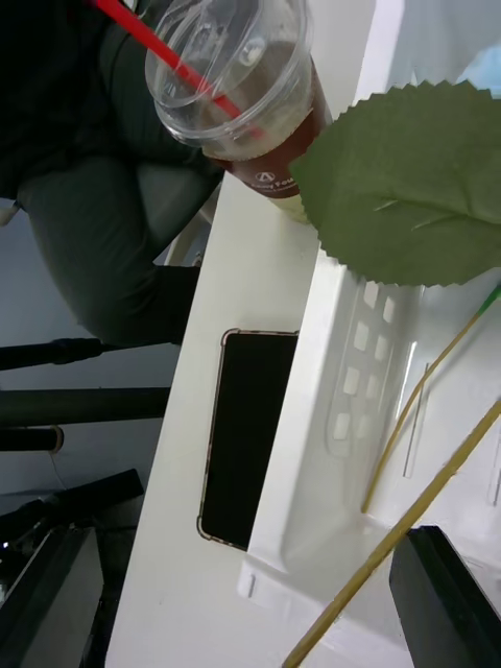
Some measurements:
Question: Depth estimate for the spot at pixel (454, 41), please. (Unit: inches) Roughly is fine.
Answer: Roughly 10 inches.

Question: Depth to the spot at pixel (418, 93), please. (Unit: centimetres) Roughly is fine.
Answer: I'd say 18 centimetres.

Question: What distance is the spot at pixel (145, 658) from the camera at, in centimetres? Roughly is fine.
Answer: That's 34 centimetres.

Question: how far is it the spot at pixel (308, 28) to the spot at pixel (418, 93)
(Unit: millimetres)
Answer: Straight line: 66 millimetres.

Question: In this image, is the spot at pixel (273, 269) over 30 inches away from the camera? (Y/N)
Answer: N

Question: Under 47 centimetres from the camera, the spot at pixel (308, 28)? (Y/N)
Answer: Y

